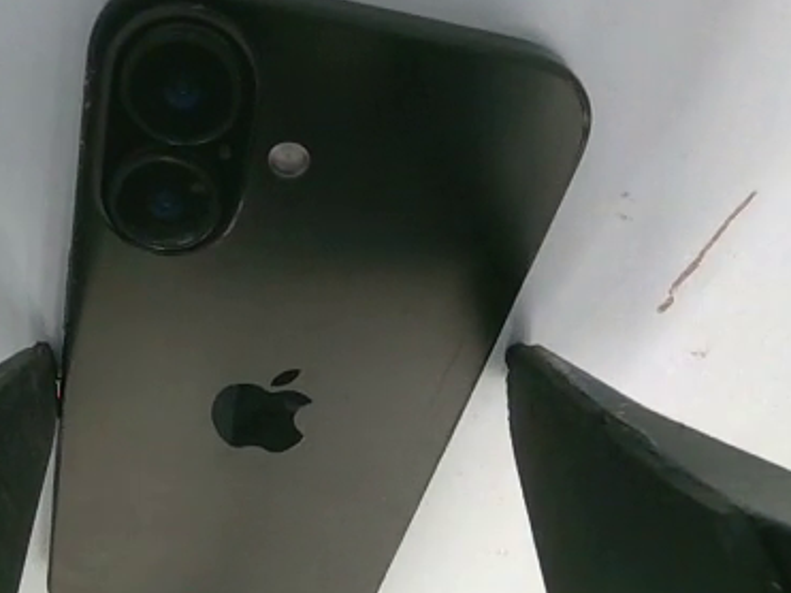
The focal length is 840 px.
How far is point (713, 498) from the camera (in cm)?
8.1
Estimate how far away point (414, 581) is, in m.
0.187
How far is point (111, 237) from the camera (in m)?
0.123
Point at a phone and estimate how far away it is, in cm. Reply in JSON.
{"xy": [323, 182], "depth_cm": 11.8}
